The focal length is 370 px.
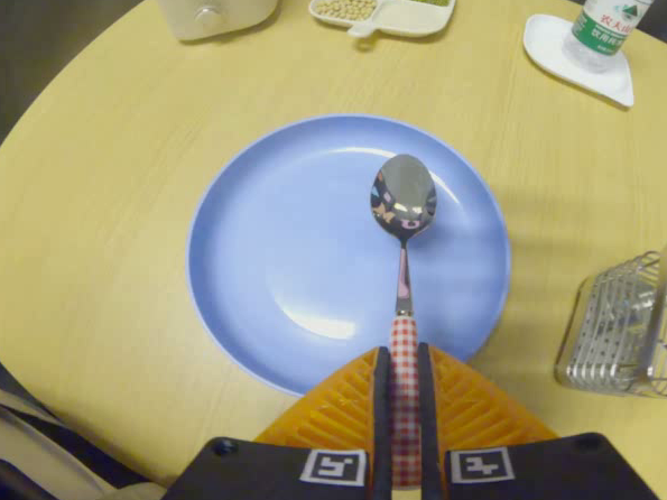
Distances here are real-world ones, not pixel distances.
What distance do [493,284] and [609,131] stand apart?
0.764ft

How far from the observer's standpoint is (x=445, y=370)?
12.4 centimetres

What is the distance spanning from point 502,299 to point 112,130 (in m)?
0.400

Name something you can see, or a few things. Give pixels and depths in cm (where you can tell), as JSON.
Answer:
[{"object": "blue plate", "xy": [289, 238], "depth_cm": 25.8}, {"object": "wire cutlery holder", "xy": [649, 314]}, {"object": "round wooden table", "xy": [109, 161], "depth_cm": 30.8}, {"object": "spoon", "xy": [403, 211], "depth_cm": 20.6}, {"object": "water bottle", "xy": [620, 2]}]

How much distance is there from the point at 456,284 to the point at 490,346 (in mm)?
58

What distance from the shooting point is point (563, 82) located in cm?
28.9

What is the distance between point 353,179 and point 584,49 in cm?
30.8

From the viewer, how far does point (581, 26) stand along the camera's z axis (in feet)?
0.812

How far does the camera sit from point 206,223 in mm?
250

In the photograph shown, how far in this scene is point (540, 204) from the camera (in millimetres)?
253

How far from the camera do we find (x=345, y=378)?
127 mm

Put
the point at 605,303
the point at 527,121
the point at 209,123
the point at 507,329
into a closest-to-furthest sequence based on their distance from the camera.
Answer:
the point at 605,303 → the point at 507,329 → the point at 527,121 → the point at 209,123

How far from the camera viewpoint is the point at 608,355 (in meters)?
0.165

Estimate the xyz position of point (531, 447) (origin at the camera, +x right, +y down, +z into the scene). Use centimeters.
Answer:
(4.2, 5.6, 6.5)

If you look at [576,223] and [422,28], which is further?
[422,28]

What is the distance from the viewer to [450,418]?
3.71 inches

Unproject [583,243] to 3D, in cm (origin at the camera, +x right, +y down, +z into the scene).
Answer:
(19.3, 0.0, 24.0)

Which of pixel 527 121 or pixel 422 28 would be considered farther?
pixel 422 28
